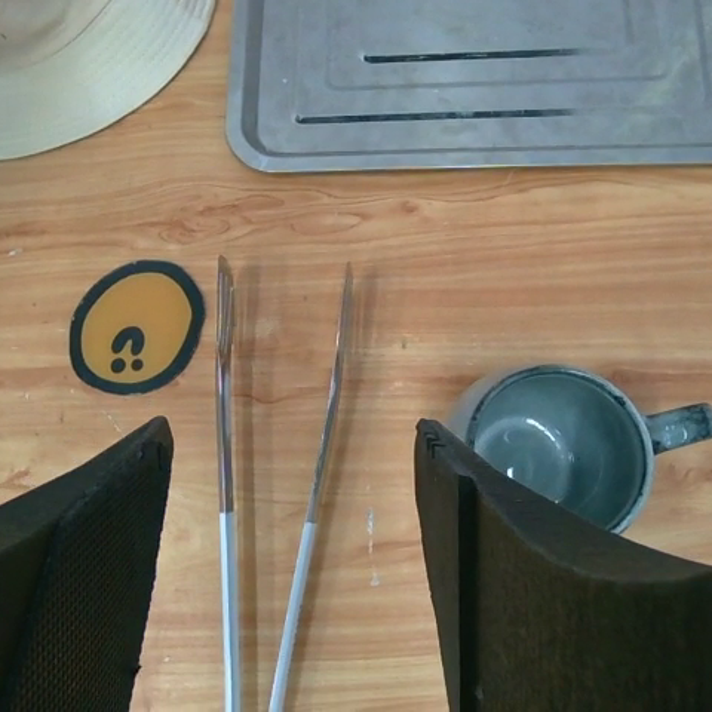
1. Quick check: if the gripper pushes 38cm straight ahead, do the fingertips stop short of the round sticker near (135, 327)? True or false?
False.
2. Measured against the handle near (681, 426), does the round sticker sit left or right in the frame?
Left.
